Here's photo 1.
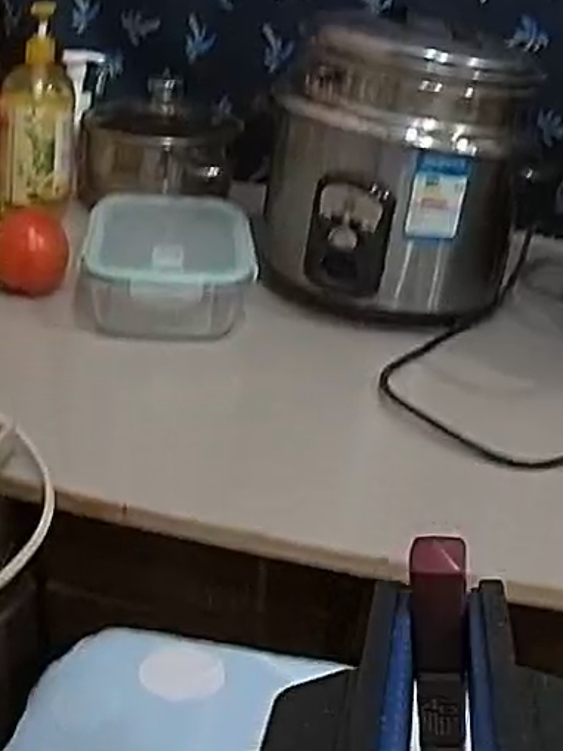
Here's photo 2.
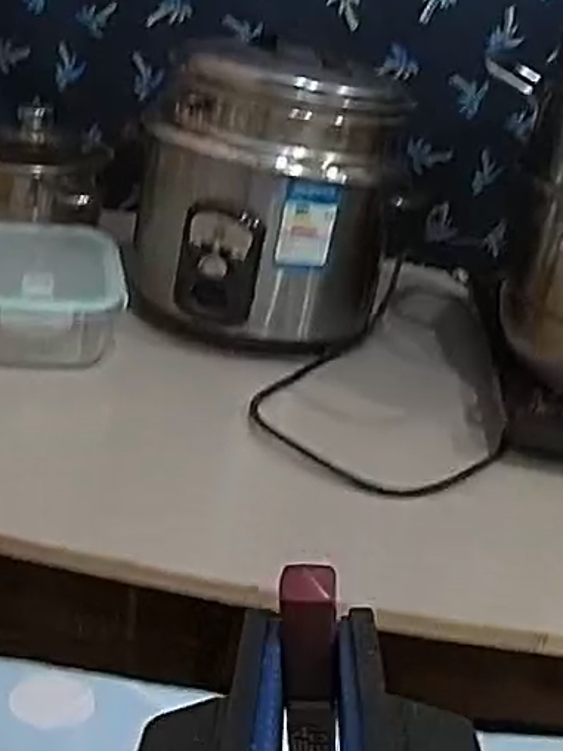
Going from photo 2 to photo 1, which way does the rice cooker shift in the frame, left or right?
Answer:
right
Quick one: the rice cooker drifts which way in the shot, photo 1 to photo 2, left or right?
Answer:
left
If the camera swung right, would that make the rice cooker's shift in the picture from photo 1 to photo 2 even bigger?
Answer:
yes
